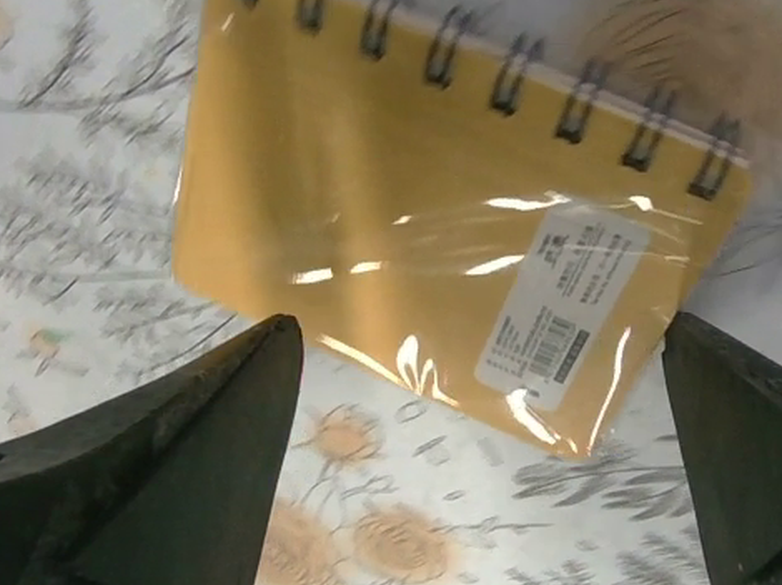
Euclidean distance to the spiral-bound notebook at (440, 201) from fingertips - 2.8cm
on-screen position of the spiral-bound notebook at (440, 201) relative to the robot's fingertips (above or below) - above
